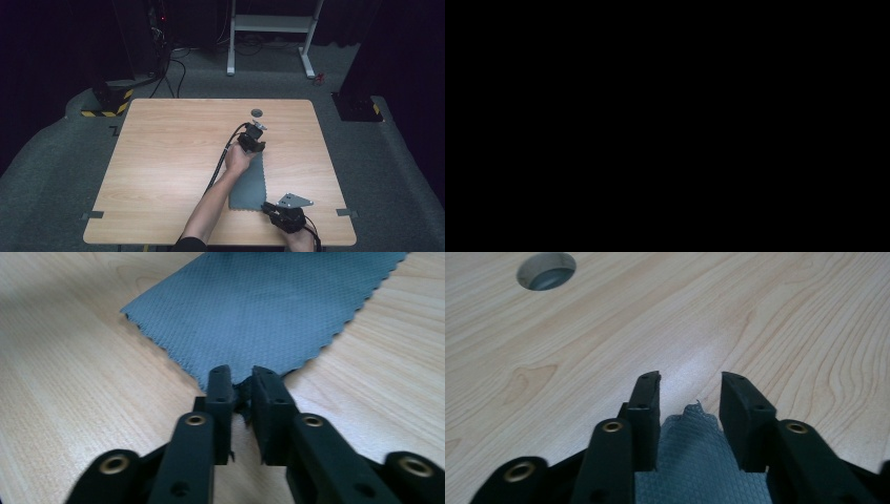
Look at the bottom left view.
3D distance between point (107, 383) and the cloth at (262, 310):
10.6 cm.
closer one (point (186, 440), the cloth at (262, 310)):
Point (186, 440).
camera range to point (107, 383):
13.2 cm.
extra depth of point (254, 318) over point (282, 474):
4.5 cm.
